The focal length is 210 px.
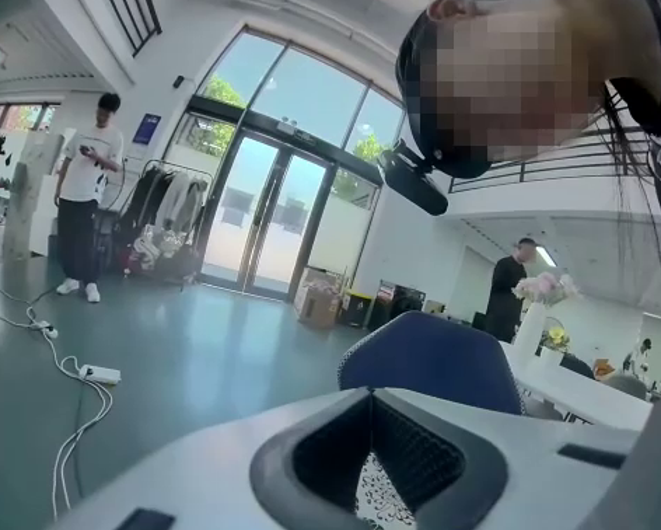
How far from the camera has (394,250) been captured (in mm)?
3587

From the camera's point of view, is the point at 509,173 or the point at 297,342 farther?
the point at 509,173

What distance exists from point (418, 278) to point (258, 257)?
284.0 centimetres

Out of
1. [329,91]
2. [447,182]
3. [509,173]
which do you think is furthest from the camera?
[447,182]

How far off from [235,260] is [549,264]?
19.564 ft

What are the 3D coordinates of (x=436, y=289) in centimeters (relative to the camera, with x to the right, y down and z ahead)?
(215.9, 48.2, 396.0)

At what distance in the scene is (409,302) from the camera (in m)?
2.871

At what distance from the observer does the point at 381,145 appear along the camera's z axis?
11.737 feet

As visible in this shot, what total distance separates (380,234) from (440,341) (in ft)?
10.404

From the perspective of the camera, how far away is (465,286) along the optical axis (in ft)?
13.980

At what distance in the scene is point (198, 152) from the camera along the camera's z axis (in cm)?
272.9

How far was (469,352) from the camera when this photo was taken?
0.394 meters

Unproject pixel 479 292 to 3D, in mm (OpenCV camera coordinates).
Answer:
(3730, 635, 4476)

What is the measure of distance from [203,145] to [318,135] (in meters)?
1.731

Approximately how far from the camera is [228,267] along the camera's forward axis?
10.063 ft

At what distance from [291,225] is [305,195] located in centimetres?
51.0

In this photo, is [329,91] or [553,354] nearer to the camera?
[553,354]

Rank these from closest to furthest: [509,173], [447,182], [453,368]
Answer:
[453,368] < [509,173] < [447,182]

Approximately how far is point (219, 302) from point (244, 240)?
1027mm

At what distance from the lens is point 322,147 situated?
3232 mm

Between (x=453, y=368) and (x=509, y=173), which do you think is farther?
(x=509, y=173)

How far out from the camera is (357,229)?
3.599m

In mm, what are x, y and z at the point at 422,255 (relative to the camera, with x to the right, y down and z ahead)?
(1729, -197, 3770)
